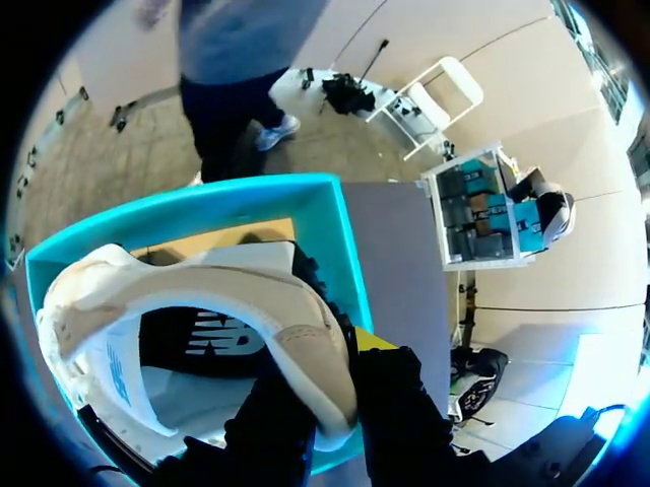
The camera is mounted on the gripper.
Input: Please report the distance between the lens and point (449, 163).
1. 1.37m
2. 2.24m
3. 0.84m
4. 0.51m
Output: 1.
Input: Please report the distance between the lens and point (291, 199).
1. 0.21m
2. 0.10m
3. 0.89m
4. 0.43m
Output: 1.
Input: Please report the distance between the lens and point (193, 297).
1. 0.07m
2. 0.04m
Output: 1.
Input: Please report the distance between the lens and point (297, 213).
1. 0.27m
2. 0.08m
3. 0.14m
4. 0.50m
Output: 1.
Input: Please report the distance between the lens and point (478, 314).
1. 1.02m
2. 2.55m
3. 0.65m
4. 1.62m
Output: 4.
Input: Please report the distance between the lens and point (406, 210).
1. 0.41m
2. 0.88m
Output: 1.
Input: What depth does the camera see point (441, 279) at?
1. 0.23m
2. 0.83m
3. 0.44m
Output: 3.
